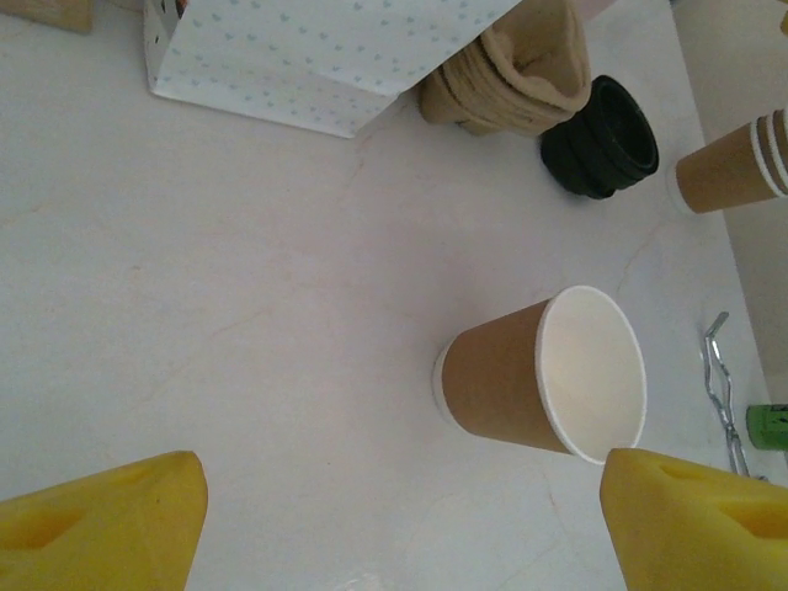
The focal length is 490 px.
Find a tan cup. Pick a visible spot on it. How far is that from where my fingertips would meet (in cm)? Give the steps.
Where the fingertips would meet: pixel (402, 475), depth ≈ 9.4 cm
Tan cup: pixel (537, 403), depth ≈ 21.5 cm
Forward = object depth − fingertip depth = 21.5 − 9.4 = 12.1 cm
Right of the fingertips ≈ 6.2 cm
Down from the fingertips ≈ 1.3 cm
Total distance = √(forward² + right² + down²) = √(12.1² + 6.2² + 1.3²) = 13.7 cm
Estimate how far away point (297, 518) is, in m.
0.23
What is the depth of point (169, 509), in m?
0.08
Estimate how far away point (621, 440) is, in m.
0.24
